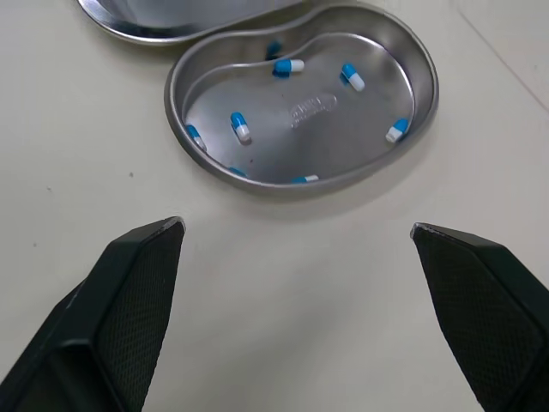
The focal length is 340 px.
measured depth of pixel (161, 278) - 81 millimetres
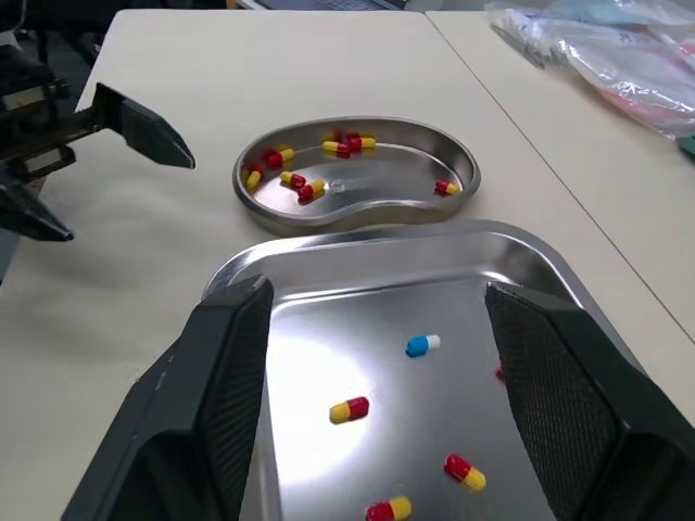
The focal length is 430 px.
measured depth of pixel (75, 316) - 239 millimetres
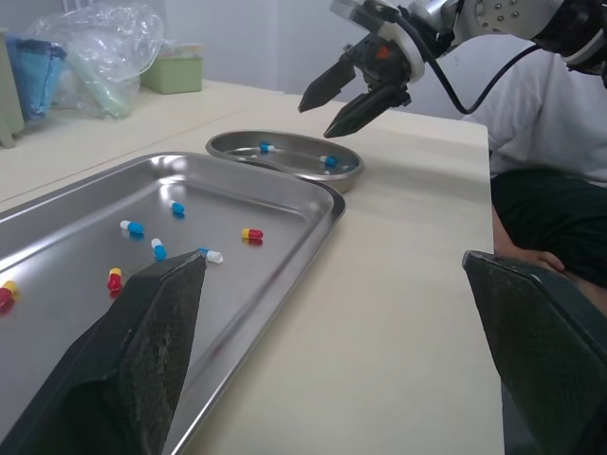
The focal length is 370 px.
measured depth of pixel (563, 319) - 65 millimetres
